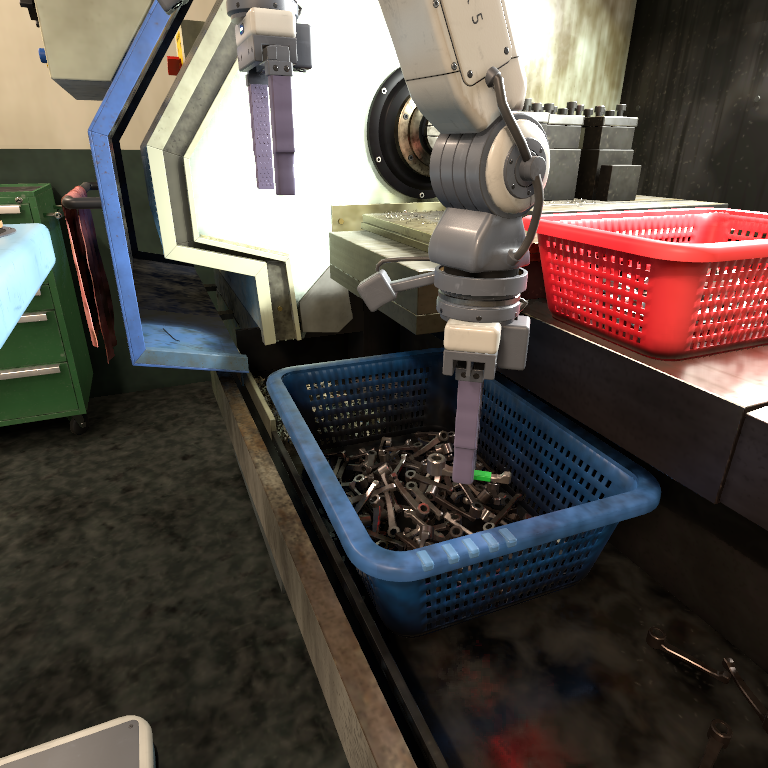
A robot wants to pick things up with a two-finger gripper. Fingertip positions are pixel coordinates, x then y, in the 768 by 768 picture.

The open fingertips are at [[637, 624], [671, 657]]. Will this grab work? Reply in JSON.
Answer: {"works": false, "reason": "blocked"}

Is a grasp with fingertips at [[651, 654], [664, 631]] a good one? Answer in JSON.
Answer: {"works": true}

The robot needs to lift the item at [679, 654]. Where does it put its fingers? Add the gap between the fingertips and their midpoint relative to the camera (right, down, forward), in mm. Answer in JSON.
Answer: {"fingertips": [[643, 630], [732, 691]], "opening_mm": 85, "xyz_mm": [293, 268, 524]}

